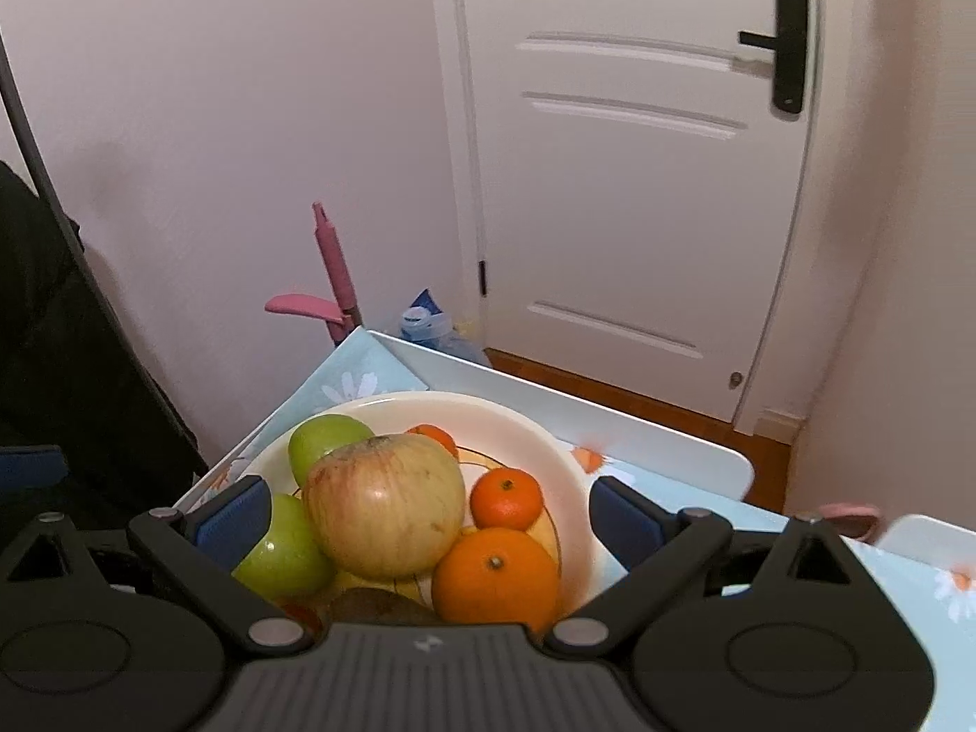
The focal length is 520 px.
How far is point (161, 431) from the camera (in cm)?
53.9
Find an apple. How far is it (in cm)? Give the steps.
Location: (320, 434)
Opposite edges: (290, 464), (353, 418)
Size in the image = sqrt((353 - 290)**2 + (464 - 418)**2) = 78 px
Actual size ~ 4.3 cm
Distance from the camera = focal length * actual size / size in the image = 520 * 4.3 / 78 = 28.7 cm
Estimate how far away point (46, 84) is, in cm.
43.2
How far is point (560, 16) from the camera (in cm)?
86.9
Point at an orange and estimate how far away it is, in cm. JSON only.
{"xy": [494, 576], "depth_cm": 20.4}
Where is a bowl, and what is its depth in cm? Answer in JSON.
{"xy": [490, 434], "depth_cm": 29.9}
